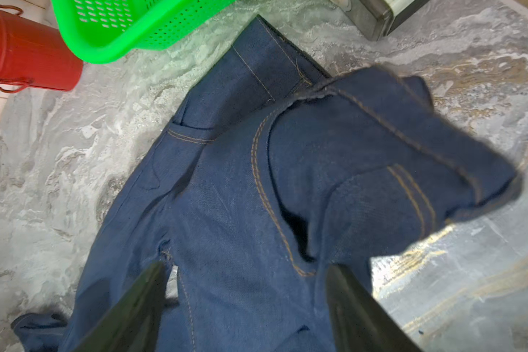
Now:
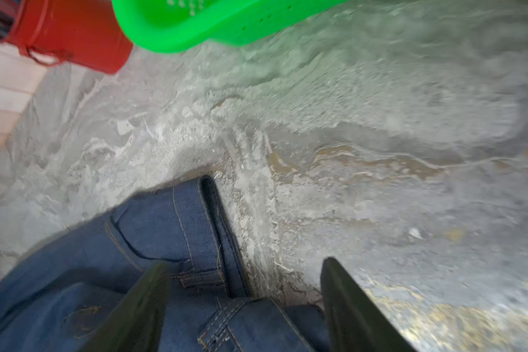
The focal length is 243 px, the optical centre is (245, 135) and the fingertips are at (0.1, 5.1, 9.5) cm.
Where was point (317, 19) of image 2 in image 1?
[212, 21]
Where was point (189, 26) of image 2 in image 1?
[121, 39]
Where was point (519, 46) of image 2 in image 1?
[319, 22]
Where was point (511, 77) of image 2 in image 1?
[318, 40]
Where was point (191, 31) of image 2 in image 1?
[122, 46]
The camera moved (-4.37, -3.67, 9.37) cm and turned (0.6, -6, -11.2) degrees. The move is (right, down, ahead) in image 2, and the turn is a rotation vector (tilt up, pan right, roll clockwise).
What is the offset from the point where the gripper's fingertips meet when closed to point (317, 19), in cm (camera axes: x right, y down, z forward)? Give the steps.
Same point in image 1: (212, 21)
Lens distortion: small
Corrected for the turn = (212, 21) rotated by (-0.6, 6, 11.2) degrees = (260, 23)
Shift in x = 260 - 317 = -57 px
Pixels from centre = 260 - 245 = 15 px
Depth = (focal length * move right - pixels from centre * move ahead) / shift = (243 * (-4.37) - 15 * 9.37) / (-57) = (-1061.91 - 140.55) / (-57) = -1202.46 / (-57) = 21.1 cm
Right of the camera ≈ 6.2 cm
Down from the camera ≈ -9.5 cm
Offset = (right, down, depth) - fingertips = (6.2, -9.5, 21.1) - (0.1, 5.1, 9.5) = (6.1, -14.6, 11.6) cm
If I closed now, would that point be between the fingertips? no
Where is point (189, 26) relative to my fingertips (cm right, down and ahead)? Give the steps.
Same point in image 1: (121, 39)
Lens distortion: small, but non-square pixels can throw off triangulation
Estimated depth ≈ 14.9 cm
Right of the camera ≈ -3.4 cm
Down from the camera ≈ -6.2 cm
Offset = (right, down, depth) - fingertips = (-3.4, -6.2, 14.9) - (0.1, 5.1, 9.5) = (-3.5, -11.3, 5.4) cm
If I closed now, would that point be between the fingertips? no
